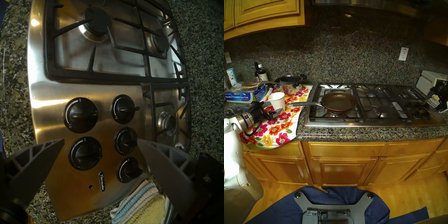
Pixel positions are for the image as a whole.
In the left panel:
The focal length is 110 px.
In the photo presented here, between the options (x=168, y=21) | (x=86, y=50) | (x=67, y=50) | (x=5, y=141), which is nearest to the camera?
(x=5, y=141)

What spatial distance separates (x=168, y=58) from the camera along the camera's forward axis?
397mm

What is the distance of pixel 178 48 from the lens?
40.0 cm

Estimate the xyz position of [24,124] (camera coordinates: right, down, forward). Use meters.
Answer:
(-0.145, 0.021, 0.160)

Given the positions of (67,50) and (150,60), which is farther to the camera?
(150,60)

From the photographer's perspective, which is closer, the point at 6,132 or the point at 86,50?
the point at 6,132

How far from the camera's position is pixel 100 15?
0.22 m

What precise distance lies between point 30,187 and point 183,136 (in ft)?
1.59

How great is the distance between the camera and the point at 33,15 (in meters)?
0.15

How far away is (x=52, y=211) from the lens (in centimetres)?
17.9

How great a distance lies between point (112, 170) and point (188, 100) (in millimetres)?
374

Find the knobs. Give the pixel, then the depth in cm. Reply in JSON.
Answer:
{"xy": [84, 153], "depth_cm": 19.8}

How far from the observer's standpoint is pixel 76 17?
20.2 cm

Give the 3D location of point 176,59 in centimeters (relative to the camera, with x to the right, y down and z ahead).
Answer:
(25.7, -20.6, 41.1)

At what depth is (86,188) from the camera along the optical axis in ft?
0.69

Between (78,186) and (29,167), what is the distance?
18.4cm

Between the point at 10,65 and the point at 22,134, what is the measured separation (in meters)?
0.12

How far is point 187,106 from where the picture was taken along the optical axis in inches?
15.79
